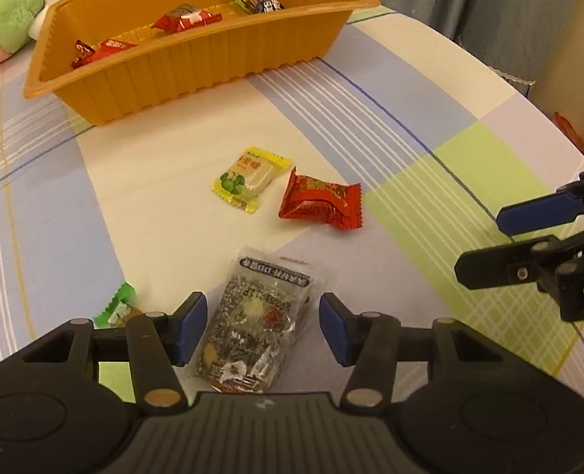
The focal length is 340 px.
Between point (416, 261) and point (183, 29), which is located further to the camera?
point (183, 29)

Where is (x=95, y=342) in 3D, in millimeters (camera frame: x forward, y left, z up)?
(82, 54, -30)

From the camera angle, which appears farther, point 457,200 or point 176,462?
point 457,200

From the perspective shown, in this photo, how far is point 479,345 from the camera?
7.8 centimetres

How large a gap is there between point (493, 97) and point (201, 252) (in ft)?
0.99

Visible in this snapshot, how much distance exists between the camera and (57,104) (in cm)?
25.0

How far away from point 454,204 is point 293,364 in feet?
0.48

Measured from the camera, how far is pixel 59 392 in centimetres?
5.3

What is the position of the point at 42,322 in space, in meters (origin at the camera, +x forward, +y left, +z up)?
(0.161, 0.146, -0.054)

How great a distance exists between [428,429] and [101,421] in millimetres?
60

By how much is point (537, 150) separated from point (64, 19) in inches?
18.98

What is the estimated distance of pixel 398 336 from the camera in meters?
0.09

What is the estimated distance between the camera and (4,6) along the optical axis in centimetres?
22.8

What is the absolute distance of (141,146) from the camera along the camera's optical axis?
227 millimetres

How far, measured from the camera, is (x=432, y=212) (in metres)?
0.21

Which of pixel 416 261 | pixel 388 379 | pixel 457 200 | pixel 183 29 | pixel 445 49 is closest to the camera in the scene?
pixel 388 379

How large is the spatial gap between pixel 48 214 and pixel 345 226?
19.8cm

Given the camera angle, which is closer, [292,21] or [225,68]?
[292,21]

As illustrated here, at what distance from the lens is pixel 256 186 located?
0.20m

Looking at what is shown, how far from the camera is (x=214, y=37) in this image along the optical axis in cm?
20.2

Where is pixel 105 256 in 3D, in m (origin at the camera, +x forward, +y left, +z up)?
(0.185, 0.111, -0.013)

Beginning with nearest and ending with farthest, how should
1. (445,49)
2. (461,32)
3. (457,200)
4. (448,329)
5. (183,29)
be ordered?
(448,329)
(457,200)
(183,29)
(445,49)
(461,32)

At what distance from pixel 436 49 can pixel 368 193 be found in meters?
0.23
